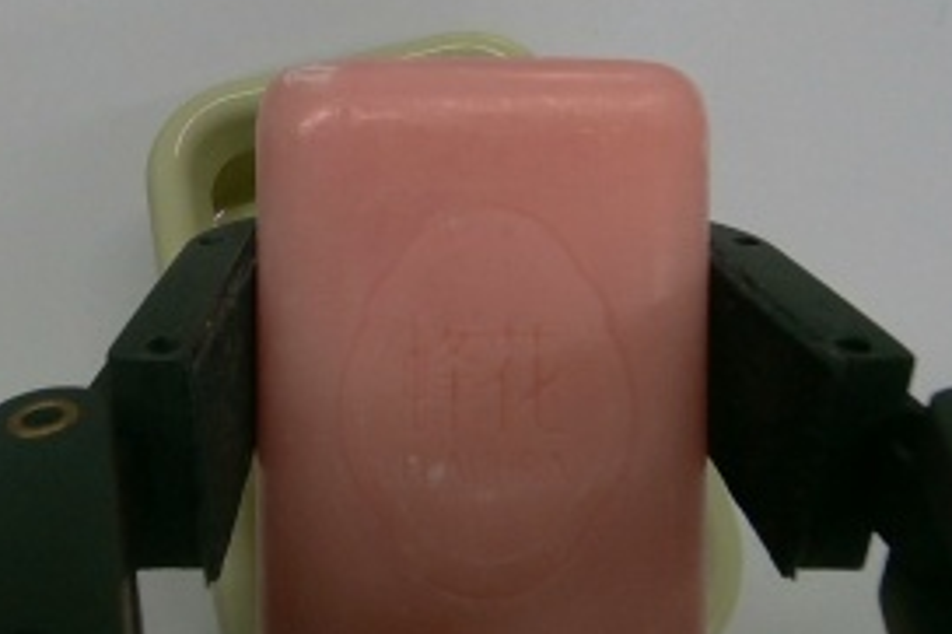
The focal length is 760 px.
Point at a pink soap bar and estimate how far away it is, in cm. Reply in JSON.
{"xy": [484, 190], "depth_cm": 8.0}
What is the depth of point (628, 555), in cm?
7.8
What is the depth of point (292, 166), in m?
0.081
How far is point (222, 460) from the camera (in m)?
0.075
